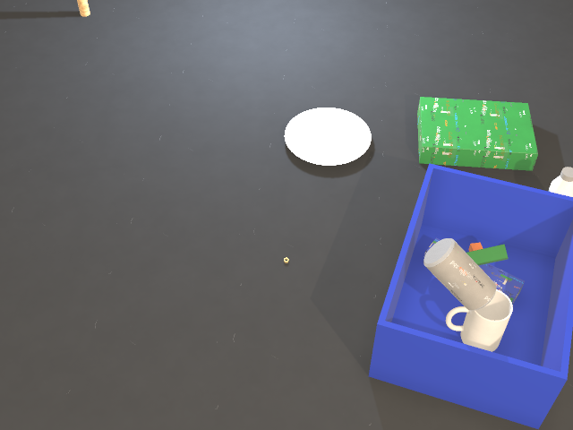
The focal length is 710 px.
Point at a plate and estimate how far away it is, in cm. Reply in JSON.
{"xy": [328, 136], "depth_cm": 171.3}
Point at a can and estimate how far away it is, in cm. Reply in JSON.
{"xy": [459, 274], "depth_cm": 119.4}
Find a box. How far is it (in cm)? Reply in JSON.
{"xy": [475, 133], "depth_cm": 164.3}
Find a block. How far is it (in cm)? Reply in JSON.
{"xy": [489, 254], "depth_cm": 137.7}
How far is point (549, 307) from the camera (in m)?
1.372
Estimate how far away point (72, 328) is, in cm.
135.6
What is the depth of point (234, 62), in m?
1.921
